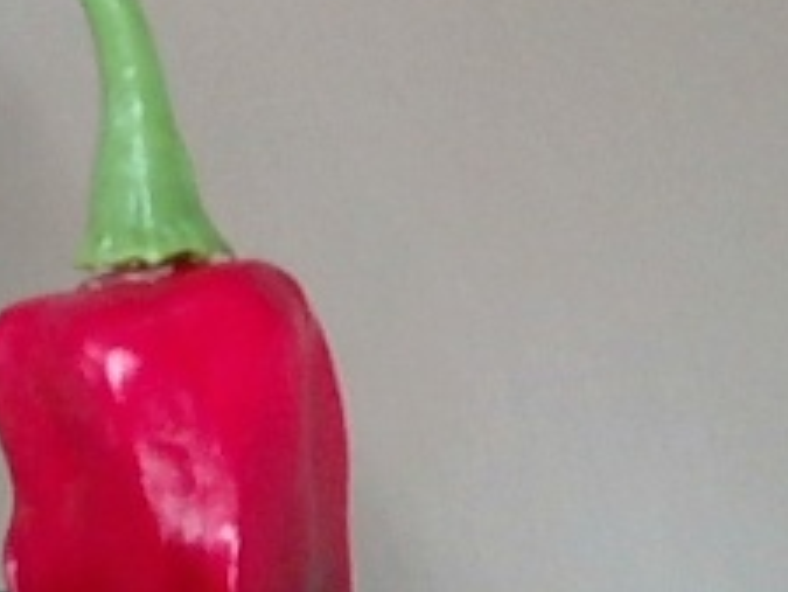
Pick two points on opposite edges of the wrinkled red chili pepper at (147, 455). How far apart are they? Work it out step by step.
Physical size ≈ 3.8 cm
Edge pixels: (8, 459), (348, 451)
Size in pixels = √((348 − 8)² + (459 − 451)²) = 340 px
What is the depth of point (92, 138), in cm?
34.4
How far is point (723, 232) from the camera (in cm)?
34.8
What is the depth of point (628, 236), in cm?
34.7
